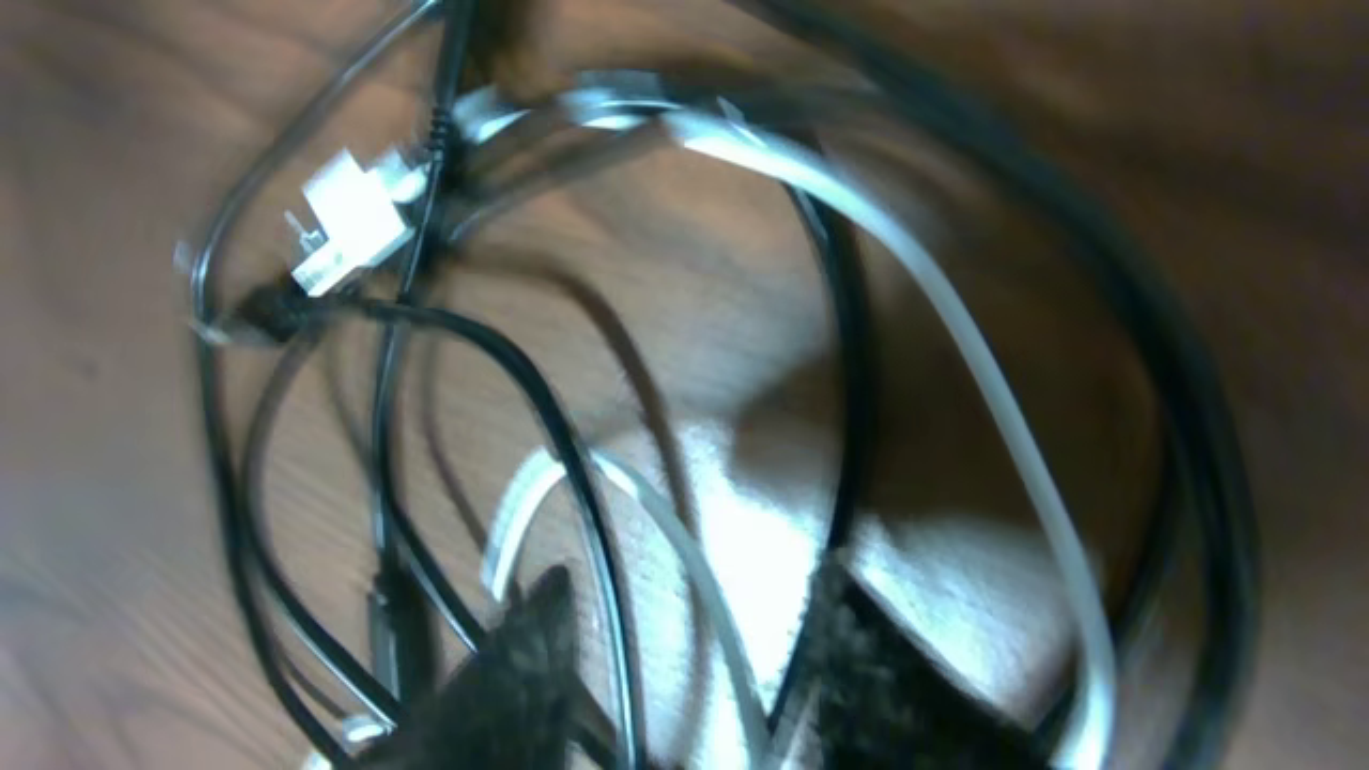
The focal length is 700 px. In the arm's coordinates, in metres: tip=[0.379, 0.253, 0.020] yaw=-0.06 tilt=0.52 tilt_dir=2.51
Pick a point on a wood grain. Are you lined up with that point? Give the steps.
Wood grain: pixel (1190, 99)
Spot straight below the gripper: (746, 564)
Error right in the picture ≈ 0.055 m
Error up in the picture ≈ 0.069 m
Picture right, in the arm's axes = (cos(yaw), sin(yaw)) = (cos(-0.06), sin(-0.06)) = (0.998, -0.060)
Picture up, in the arm's axes = (-sin(yaw), cos(yaw)) = (0.060, 0.998)
Move = error right × picture right + error up × picture up = 0.055 × (0.998, -0.060) + 0.069 × (0.060, 0.998) = (0.059, 0.066) m
Goal = tip + move = (0.379, 0.253) + (0.059, 0.066) = (0.438, 0.319) m
Length of the move = √(0.059² + 0.066²) = 0.089 m
Lined up (within 0.02 m)? 0.089 ≥ 0.02, so no
